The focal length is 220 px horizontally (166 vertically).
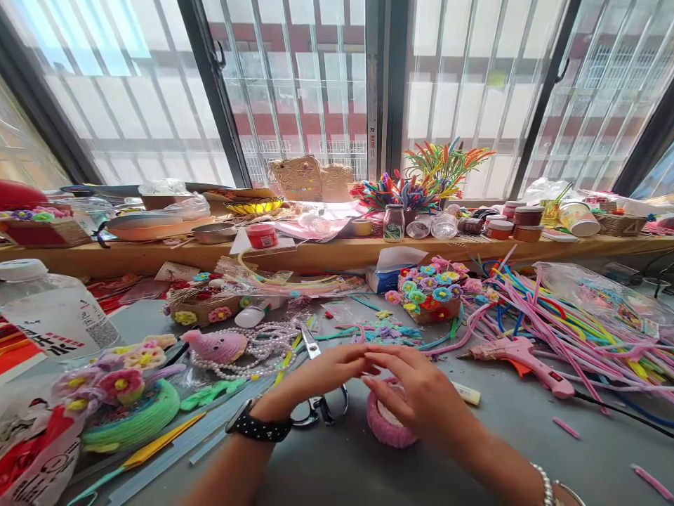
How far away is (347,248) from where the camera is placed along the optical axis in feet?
1.842

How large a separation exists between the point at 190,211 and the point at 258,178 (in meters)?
0.632

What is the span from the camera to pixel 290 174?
1.114m

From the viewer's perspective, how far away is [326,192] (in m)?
1.120

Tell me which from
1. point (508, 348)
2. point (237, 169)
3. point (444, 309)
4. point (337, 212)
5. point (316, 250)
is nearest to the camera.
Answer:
point (508, 348)

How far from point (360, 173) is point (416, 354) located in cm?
107.7

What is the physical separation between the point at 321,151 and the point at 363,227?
72.4 cm

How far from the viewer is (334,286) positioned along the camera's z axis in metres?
0.553

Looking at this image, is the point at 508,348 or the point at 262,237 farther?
the point at 262,237

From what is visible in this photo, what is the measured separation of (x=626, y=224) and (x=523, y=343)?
624 millimetres

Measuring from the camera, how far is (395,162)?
98.7cm

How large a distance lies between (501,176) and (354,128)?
0.796 m

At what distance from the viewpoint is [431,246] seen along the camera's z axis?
522mm

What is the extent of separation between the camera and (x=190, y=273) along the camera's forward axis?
66.4 centimetres

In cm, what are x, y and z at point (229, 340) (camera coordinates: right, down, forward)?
(-15.9, 17.7, 38.0)

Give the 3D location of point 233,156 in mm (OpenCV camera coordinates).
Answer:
(-457, -582, 1103)

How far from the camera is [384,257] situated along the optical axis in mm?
526

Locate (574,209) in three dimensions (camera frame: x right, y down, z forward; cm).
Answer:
(73.0, -18.1, 56.2)

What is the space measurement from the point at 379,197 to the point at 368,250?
0.731 ft

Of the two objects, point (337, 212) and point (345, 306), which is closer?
point (345, 306)

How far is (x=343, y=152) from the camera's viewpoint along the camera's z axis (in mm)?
1075

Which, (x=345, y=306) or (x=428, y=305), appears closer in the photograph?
(x=428, y=305)

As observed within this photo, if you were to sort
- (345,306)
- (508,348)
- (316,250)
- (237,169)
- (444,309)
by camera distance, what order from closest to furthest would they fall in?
1. (508,348)
2. (444,309)
3. (345,306)
4. (316,250)
5. (237,169)
